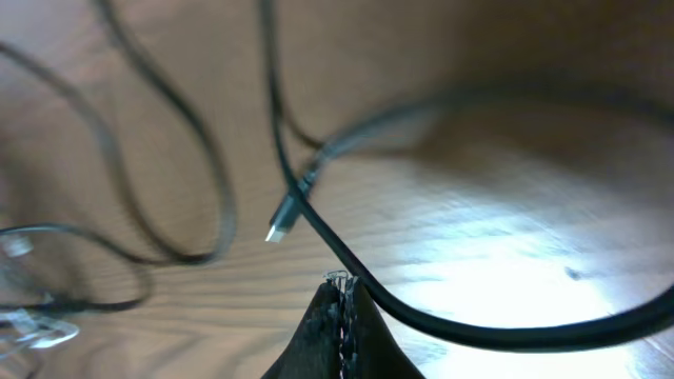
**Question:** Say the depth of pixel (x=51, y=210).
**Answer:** approximately 290 millimetres

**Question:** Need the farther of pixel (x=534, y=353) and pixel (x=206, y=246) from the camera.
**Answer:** pixel (x=206, y=246)

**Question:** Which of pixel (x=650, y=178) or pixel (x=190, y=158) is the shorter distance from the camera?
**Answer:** pixel (x=650, y=178)

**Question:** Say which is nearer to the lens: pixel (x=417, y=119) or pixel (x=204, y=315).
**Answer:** pixel (x=417, y=119)

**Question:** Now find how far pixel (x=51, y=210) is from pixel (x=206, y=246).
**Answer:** approximately 187 millimetres

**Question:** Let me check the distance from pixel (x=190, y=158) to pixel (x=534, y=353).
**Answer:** approximately 190 millimetres

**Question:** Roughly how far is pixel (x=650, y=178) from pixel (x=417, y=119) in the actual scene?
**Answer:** approximately 74 millimetres

